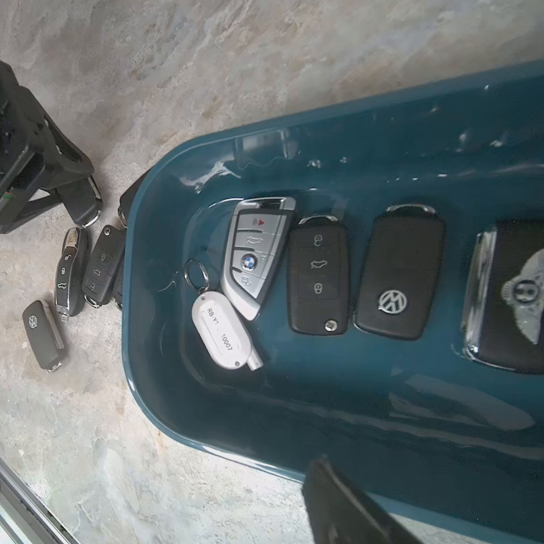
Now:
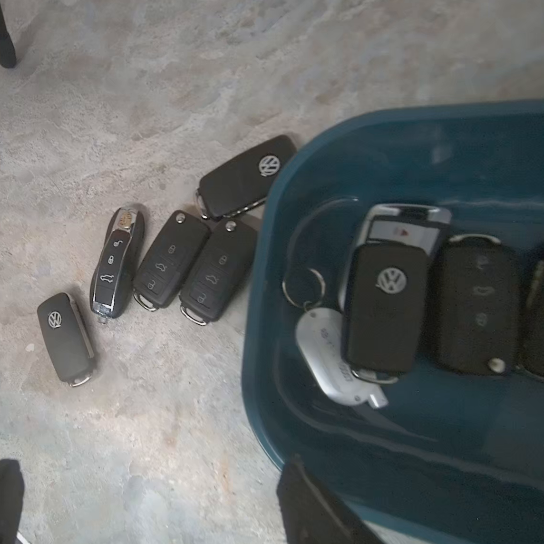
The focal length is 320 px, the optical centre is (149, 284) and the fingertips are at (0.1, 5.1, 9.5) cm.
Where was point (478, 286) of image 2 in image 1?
[315, 260]
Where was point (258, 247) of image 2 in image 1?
[126, 252]
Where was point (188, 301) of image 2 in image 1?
[118, 297]
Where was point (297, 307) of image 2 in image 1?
[195, 293]
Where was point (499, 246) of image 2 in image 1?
[335, 223]
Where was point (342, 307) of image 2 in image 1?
[223, 289]
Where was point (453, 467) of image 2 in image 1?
[313, 413]
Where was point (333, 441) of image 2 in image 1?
[224, 400]
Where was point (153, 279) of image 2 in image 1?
[93, 283]
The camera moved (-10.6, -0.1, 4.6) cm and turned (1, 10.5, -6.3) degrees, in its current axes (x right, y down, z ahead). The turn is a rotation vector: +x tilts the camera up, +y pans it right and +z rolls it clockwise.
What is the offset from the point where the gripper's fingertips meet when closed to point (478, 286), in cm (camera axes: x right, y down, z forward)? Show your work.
In image 1: (315, 260)
Lens distortion: small
Corrected for the turn = (315, 260) rotated by (-1, -10.5, 6.3) degrees = (248, 281)
Disparity in x = 248 - 478 = -230 px
Pixels from centre = 248 - 149 = 99 px
Depth = (focal length * move right - pixels from centre * move ahead) / disparity = (320 * (-10.6) - 99 * 4.6) / (-230) = (-3392 - 455.4) / (-230) = -3847.4 / (-230) = 16.7 cm
Right of the camera = (x - centre x) * depth / focal length = (478 - 149) * 16.7 / 320 = 17.2 cm
Down from the camera = (y - centre y) * depth / focal length = (286 - 284) * 16.7 / 320 = 0.1 cm
From the fingertips = (right, down, depth) - fingertips = (17.2, 0.1, 16.7) - (0.1, 5.1, 9.5) = (17.1, -5.0, 7.2) cm
Would the fingertips close on that exact spot? no
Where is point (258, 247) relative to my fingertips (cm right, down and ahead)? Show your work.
In image 1: (126, 252)
Lens distortion: small
Corrected for the turn = (126, 252) rotated by (-1, -10.5, 6.3) degrees = (69, 251)
Disparity in x = 69 - 258 = -189 px
Pixels from centre = 69 - 149 = -80 px
Depth = (focal length * move right - pixels from centre * move ahead) / disparity = (320 * (-10.6) - (-80) * 4.6) / (-189) = (-3392 - (-368)) / (-189) = -3024 / (-189) = 16.0 cm
Right of the camera: about 5.5 cm
Down from the camera: about -1.7 cm
From the fingertips = (right, down, depth) - fingertips = (5.5, -1.7, 16.0) - (0.1, 5.1, 9.5) = (5.4, -6.8, 6.5) cm
Would the fingertips close on that exact spot? no
